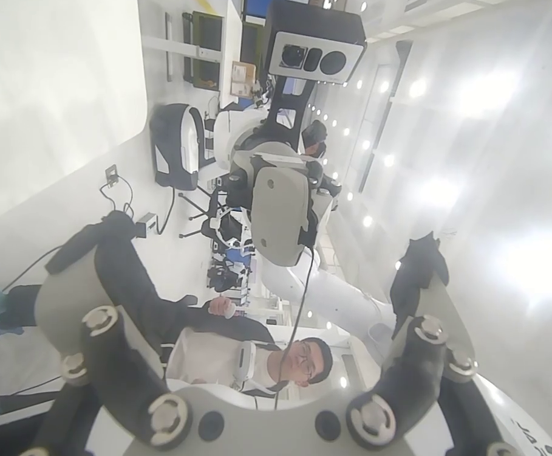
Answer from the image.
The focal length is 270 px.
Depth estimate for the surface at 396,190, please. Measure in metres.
About 5.470 m

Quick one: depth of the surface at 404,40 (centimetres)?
About 550.9 cm

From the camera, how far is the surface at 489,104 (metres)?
About 4.303 m

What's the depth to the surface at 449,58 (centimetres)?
About 478.7 cm

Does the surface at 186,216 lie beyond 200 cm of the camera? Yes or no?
Yes

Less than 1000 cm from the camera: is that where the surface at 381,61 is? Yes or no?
Yes

